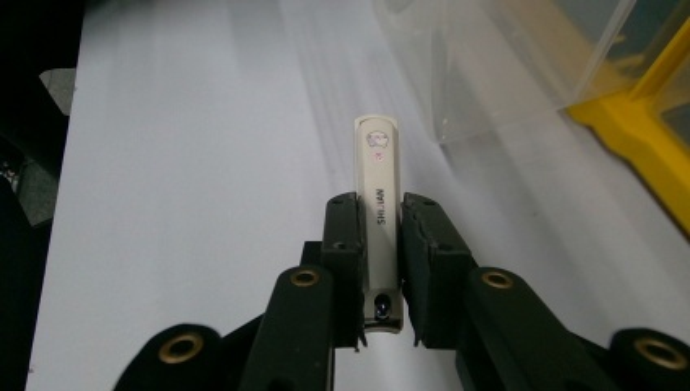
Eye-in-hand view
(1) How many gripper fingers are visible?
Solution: There are two gripper fingers.
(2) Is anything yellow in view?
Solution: Yes, on the right side.
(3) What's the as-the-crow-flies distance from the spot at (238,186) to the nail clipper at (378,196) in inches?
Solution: 5.3 inches
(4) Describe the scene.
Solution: A black two-fingered gripper holds a small off-white nail clipper upright over a plain white surface. A clear plastic container with a yellow part sits at the upper right. The left edge of the view is dark.
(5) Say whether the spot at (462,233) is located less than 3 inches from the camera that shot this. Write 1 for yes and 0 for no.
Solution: 0
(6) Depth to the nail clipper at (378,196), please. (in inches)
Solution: 3.6 inches
